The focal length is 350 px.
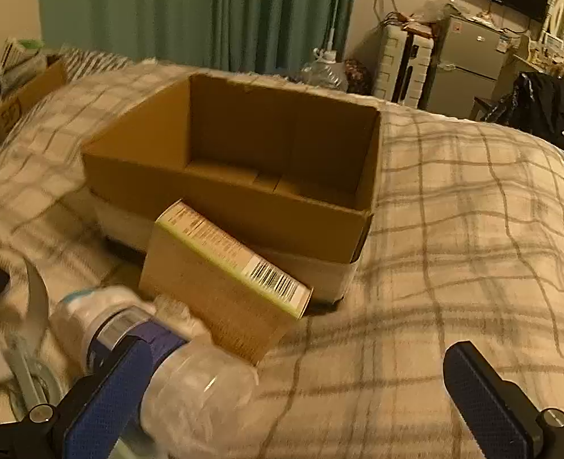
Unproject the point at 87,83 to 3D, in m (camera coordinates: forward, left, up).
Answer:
(0.455, 0.309, 0.230)

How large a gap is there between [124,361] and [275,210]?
0.144 metres

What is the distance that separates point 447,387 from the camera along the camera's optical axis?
0.302 ft

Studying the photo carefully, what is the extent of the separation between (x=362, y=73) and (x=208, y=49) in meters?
1.093

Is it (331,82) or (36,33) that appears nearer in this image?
(36,33)

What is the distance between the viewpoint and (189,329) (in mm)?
208

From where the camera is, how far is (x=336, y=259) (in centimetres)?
22.8

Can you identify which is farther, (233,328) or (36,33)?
(36,33)

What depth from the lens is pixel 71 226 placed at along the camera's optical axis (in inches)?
10.96

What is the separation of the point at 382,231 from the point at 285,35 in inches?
88.32

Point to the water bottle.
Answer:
(180, 381)

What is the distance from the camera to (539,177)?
1.114 ft

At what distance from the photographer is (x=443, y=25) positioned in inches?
63.29

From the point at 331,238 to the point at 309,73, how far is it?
1659 mm

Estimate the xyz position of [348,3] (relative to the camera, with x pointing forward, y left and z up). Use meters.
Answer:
(1.917, -0.414, 1.479)

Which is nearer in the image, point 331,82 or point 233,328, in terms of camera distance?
point 233,328

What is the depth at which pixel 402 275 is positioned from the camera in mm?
284

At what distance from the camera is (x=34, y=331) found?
17.9 centimetres
